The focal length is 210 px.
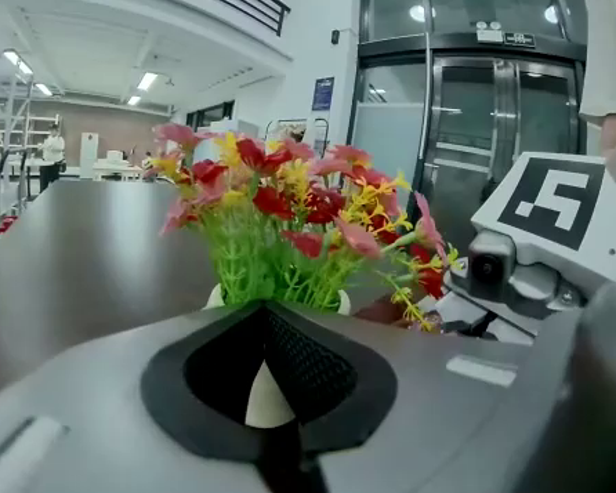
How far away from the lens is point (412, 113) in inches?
83.42

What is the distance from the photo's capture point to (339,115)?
2273 mm

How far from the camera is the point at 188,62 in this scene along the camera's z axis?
93.87 inches

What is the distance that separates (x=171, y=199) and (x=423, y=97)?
9.233 feet

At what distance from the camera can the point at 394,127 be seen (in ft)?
7.474

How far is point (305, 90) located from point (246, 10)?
157.8 centimetres

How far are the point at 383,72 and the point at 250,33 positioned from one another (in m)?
1.848

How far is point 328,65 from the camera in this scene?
2158 mm

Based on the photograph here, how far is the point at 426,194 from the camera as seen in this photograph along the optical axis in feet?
7.393

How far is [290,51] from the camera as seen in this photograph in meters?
2.353

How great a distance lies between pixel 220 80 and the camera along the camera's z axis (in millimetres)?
3283

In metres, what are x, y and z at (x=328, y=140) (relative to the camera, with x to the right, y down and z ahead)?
(0.287, -1.293, 2.376)

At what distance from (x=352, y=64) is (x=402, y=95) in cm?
78.6

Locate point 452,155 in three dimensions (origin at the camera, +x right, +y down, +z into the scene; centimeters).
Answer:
(161.9, -89.9, 199.1)

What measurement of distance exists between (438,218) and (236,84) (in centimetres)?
418.0

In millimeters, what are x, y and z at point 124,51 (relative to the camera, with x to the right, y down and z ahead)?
(-2911, -3120, 1609)

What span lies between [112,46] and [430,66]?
4647 mm

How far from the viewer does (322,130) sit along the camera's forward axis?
2310 mm
